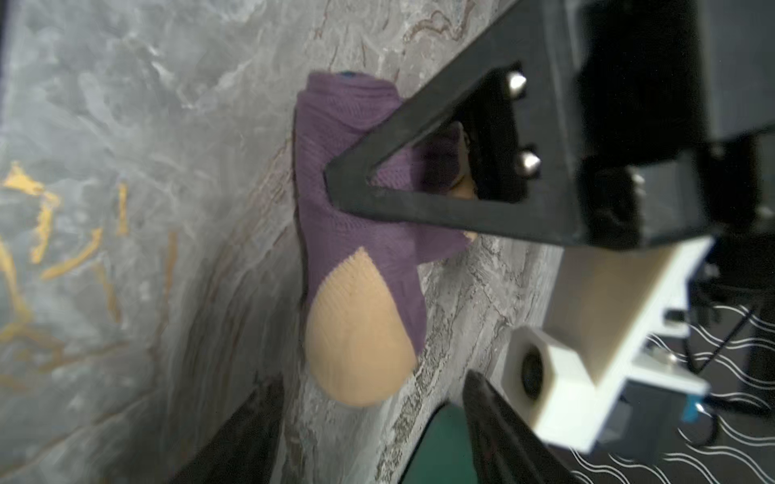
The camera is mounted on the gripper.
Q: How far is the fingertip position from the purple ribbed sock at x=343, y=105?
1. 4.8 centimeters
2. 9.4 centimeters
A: 2. 9.4 centimeters
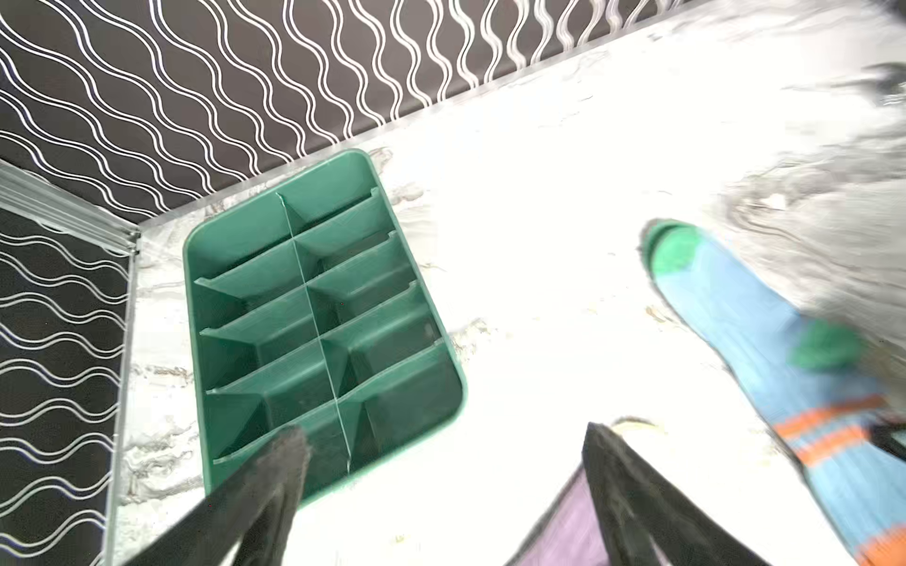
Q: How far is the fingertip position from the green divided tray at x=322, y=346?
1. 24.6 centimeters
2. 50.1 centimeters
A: 1. 24.6 centimeters
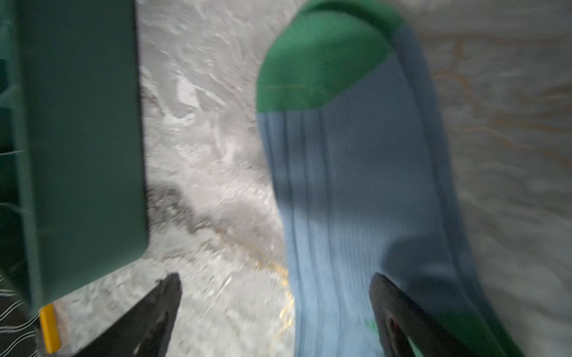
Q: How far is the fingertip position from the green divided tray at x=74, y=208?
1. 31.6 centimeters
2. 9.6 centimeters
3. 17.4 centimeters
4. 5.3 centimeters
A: 3. 17.4 centimeters
